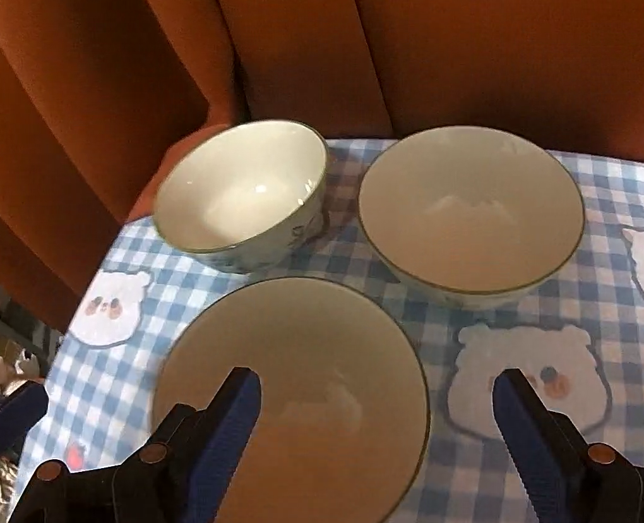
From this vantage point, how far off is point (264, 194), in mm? Point (264, 194) sits about 300 mm away.
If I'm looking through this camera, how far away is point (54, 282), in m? It's 0.635 m away.
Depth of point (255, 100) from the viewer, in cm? Maybe 31.9 cm.
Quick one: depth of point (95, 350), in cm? It's roughly 28.4 cm from the lens.
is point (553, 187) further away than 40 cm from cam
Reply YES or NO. NO.
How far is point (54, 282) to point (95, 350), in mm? ~487 mm
